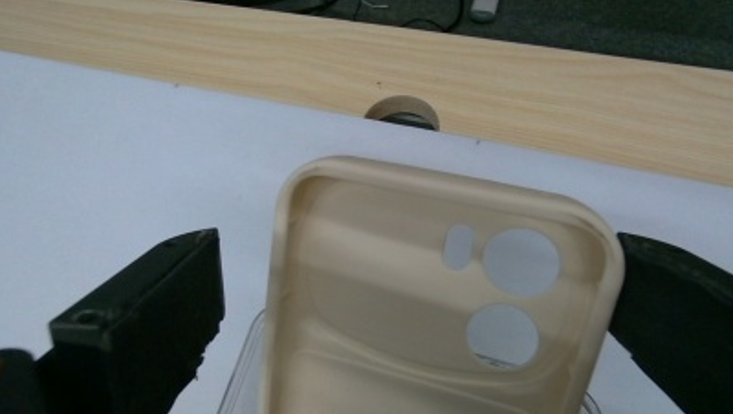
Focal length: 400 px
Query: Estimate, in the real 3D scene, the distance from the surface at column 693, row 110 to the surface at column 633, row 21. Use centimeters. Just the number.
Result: 106.7
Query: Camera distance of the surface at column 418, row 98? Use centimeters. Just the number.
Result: 25.0
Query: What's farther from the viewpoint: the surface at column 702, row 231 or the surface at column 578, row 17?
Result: surface at column 578, row 17
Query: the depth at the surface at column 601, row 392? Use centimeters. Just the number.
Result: 16.3
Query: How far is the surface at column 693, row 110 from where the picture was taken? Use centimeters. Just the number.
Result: 22.0
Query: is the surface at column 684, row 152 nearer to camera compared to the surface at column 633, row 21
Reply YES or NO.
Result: YES.
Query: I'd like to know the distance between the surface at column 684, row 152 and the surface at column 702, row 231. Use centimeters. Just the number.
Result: 5.6
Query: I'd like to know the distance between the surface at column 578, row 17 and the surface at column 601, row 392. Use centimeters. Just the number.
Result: 119.0
